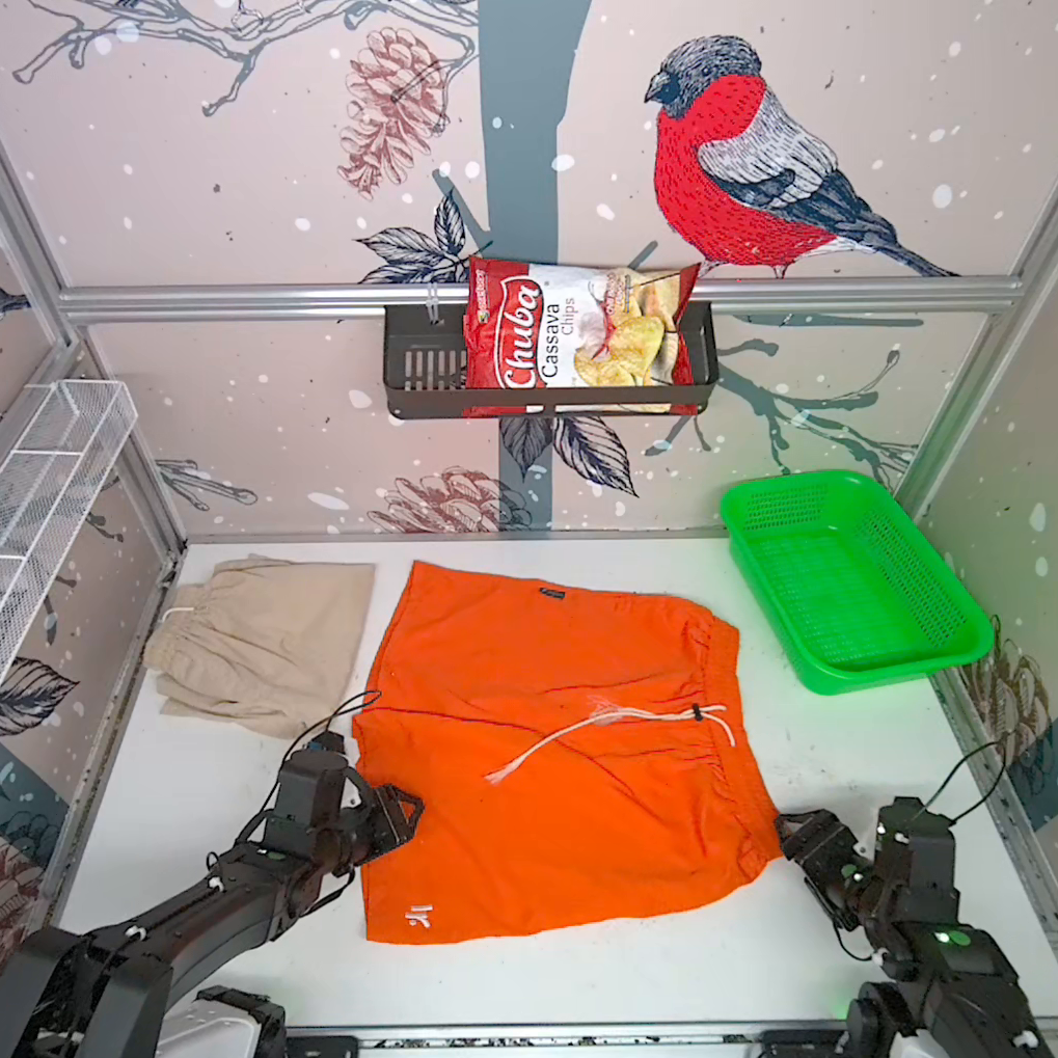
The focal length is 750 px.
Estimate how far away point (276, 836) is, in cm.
70.6
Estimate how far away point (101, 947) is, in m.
0.470
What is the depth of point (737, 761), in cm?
96.1
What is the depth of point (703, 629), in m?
1.077
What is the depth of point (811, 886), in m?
0.792
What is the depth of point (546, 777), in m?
0.945
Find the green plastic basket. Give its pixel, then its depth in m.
(822, 558), 1.210 m
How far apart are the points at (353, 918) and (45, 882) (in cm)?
40.7
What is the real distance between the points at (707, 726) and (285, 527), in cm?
74.5
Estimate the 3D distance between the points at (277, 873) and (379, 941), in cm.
23.8
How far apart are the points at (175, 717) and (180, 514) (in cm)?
38.5
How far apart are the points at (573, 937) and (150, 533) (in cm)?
89.2
